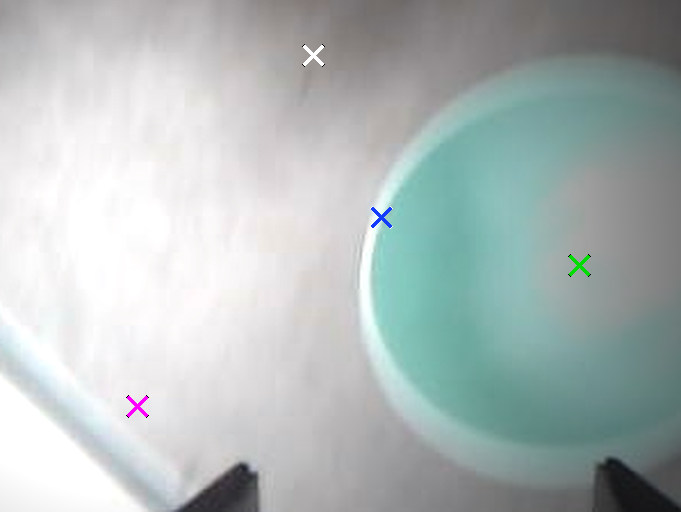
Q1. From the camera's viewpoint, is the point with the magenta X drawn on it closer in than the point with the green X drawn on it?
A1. no

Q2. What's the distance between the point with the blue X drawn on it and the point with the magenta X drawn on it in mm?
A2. 139 mm

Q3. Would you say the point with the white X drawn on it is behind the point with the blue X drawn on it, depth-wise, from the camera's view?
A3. yes

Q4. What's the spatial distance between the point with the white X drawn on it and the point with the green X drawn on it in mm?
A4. 143 mm

